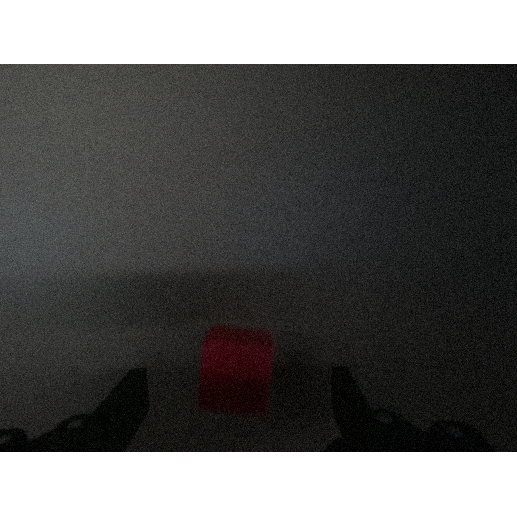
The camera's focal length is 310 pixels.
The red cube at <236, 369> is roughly 3.5 cm across.
